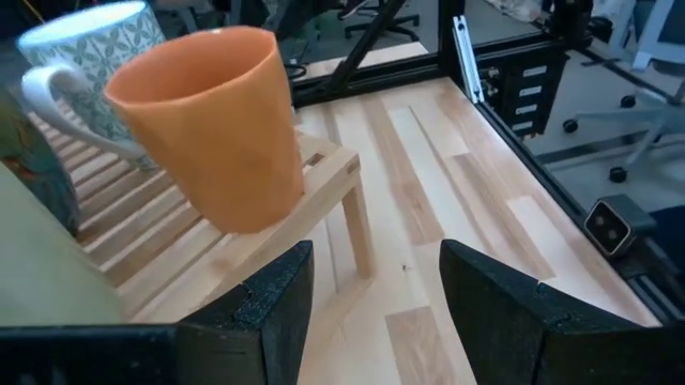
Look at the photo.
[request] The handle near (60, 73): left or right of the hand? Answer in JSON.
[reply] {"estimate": "left"}
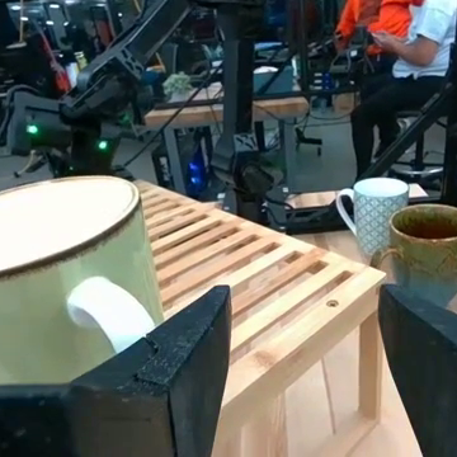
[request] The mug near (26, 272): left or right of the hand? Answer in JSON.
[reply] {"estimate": "left"}
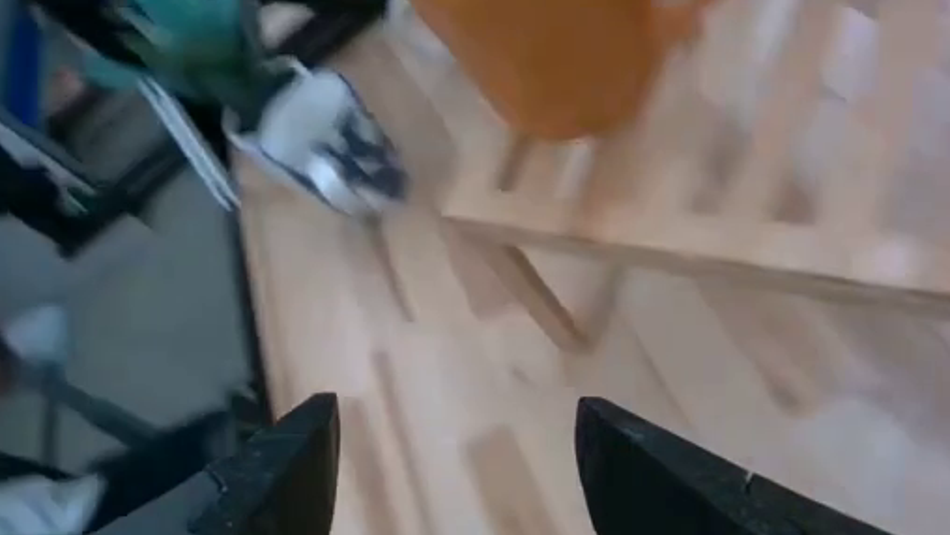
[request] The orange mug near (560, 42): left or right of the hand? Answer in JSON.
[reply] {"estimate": "right"}
